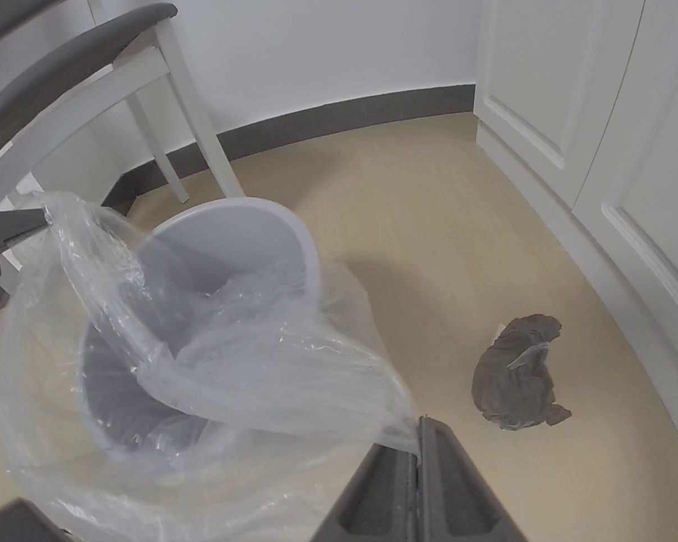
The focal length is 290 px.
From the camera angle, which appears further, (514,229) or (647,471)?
(514,229)

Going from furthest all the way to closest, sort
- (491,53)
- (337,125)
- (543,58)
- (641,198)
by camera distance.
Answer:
(337,125) → (491,53) → (543,58) → (641,198)

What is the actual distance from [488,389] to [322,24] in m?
0.83

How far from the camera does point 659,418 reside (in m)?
0.20

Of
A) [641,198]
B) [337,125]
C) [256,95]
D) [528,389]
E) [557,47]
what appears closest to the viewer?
[528,389]

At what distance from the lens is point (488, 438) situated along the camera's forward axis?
284 millimetres

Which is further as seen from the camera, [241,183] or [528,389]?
[241,183]

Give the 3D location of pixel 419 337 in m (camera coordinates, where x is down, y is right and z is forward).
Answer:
(0.096, 0.111, 0.392)

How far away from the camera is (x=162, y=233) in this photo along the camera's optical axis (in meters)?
0.27

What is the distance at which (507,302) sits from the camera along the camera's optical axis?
38.5cm

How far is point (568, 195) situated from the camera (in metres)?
0.35

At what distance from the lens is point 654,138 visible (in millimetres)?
174

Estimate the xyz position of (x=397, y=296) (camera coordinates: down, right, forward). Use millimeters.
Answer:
(39, 91, 443)

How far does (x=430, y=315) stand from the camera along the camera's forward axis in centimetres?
40.7

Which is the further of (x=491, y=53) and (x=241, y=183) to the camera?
(x=241, y=183)

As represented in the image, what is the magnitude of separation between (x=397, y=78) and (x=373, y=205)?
433 millimetres

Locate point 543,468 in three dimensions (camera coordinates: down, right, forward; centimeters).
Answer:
(23.8, 22.7, 24.1)

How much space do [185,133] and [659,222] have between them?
1.06 metres

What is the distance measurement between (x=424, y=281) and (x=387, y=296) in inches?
2.54

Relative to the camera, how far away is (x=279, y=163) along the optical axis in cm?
78.7

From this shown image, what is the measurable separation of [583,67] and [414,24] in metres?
0.53

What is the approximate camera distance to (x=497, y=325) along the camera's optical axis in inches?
14.50

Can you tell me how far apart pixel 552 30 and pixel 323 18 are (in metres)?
0.55
